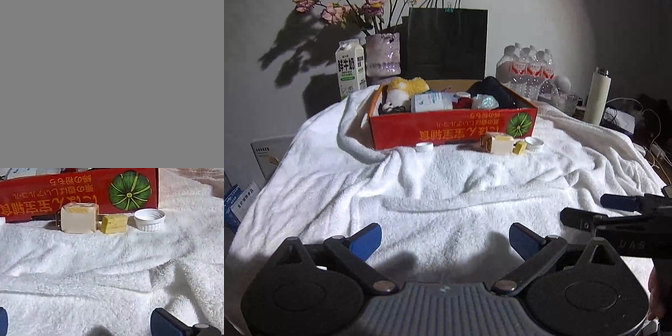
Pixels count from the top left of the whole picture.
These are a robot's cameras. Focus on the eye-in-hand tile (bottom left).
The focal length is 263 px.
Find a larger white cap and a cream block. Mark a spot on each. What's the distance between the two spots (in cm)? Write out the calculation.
Larger white cap: pixel (149, 219), depth ≈ 32.6 cm
Cream block: pixel (80, 217), depth ≈ 30.7 cm
Difference across the image ≈ 8.8 cm
Depth difference = 32.6 - 30.7 = 1.9 cm
Straight-line distance = √(difference across the image² + depth difference²) = √(8.8² + 1.9²) = 9.0 cm
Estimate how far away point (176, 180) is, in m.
0.424
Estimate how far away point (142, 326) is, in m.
0.196
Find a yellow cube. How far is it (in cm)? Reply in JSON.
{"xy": [115, 224], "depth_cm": 30.5}
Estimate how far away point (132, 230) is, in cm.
31.3
